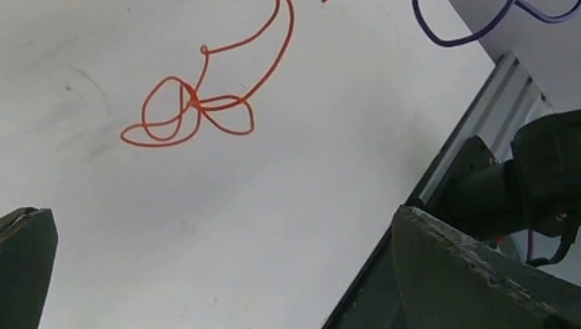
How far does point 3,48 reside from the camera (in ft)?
1.104

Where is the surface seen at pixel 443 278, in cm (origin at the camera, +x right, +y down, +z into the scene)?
(2.9, 2.2, 11.6)

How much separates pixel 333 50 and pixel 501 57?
1.150 ft

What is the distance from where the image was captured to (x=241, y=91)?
45.3 cm

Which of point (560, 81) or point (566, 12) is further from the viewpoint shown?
point (560, 81)

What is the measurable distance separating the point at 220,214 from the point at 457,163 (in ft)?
0.999

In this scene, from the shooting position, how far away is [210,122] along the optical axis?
1.385 ft

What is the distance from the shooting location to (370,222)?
0.499m

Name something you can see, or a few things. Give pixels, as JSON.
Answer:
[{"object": "hooked red cable", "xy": [193, 104]}]

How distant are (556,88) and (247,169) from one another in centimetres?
55.4

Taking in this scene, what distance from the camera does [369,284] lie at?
472 mm

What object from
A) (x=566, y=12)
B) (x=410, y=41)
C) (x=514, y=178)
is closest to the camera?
(x=514, y=178)

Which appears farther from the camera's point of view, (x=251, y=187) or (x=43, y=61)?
(x=251, y=187)

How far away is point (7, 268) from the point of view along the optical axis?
0.369 ft

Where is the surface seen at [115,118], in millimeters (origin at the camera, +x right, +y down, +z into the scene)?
(-116, -30, 371)

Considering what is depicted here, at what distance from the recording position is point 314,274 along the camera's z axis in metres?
0.438

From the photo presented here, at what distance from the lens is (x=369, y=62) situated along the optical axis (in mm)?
577

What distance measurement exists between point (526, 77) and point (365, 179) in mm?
406
